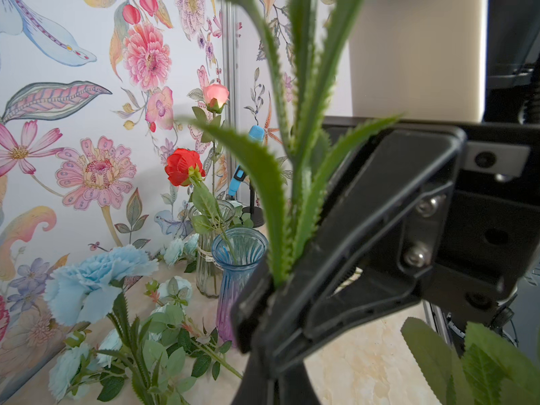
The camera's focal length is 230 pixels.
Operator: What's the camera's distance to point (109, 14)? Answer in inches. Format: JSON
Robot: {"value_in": 16.2}
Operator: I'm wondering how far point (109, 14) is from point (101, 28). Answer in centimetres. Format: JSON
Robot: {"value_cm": 3.3}
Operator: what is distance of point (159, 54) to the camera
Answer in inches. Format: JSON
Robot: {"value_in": 20.6}
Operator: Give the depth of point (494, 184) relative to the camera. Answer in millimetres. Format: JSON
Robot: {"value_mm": 78}
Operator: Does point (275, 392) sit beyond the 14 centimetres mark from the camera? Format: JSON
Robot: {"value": false}
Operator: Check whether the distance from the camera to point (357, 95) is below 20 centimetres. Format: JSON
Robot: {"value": true}
